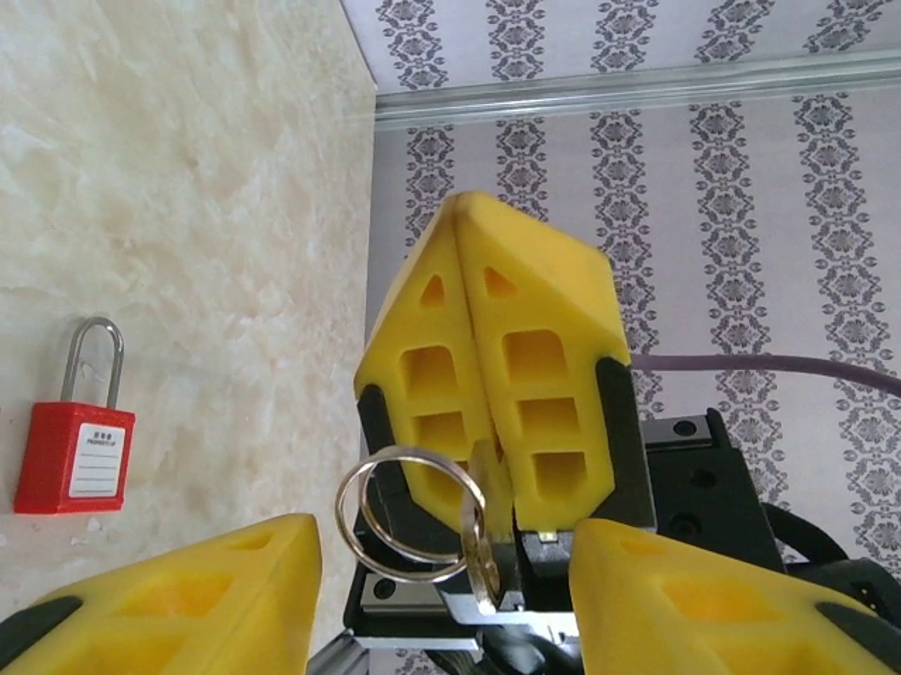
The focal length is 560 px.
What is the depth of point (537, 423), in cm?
10.3
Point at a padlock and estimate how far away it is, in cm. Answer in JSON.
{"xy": [79, 442], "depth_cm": 22.8}
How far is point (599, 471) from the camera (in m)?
0.10
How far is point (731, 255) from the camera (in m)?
0.72
